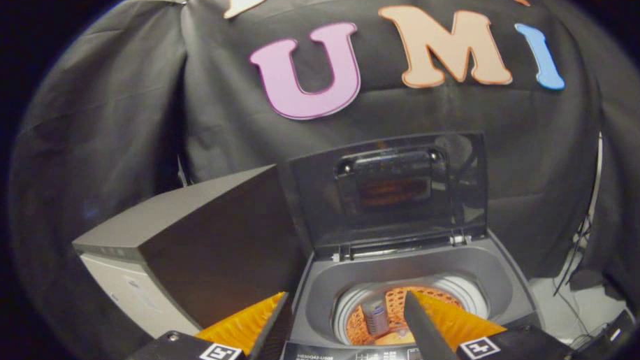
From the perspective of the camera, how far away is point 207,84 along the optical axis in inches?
24.27

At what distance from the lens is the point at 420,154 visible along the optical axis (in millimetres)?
345

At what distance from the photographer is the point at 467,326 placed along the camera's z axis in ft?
0.230

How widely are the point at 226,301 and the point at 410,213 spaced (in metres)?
0.333

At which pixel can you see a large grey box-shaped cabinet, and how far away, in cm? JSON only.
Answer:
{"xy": [198, 246], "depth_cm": 18.9}

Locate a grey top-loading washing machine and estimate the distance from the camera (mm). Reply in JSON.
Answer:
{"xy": [321, 288], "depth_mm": 359}

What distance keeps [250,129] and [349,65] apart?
0.336 metres

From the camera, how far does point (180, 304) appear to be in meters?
0.135

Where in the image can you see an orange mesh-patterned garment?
(390,301)

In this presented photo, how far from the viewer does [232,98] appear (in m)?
0.616

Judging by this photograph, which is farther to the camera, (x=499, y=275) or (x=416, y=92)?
(x=416, y=92)

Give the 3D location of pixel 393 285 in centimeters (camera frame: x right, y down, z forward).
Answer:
(14.3, 24.3, 39.8)

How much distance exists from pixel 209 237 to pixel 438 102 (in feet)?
1.863

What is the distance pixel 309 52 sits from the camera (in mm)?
516

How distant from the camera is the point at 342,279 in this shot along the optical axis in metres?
0.389

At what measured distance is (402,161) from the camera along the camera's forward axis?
1.164ft

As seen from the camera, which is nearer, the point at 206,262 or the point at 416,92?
the point at 206,262

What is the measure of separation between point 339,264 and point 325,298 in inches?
3.05

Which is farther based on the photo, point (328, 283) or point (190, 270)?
point (328, 283)

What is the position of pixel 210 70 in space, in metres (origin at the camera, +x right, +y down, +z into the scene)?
(-0.365, -0.414, 0.603)
